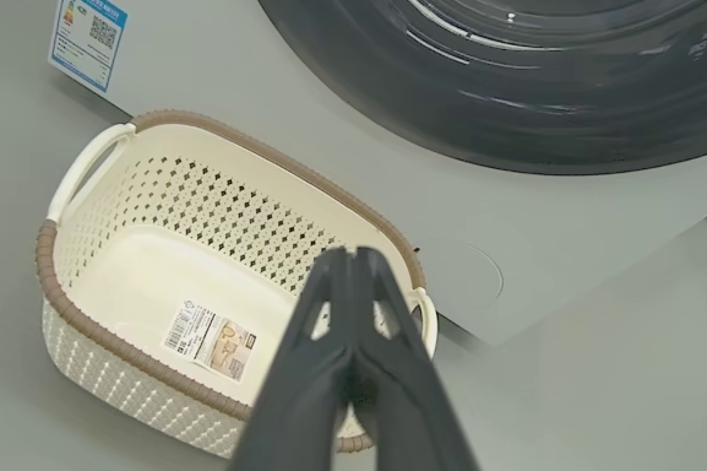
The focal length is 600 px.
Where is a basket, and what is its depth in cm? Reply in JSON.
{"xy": [188, 229], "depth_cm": 59.6}
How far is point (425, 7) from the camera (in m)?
0.462
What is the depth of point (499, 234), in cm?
58.5
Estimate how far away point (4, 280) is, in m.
0.504
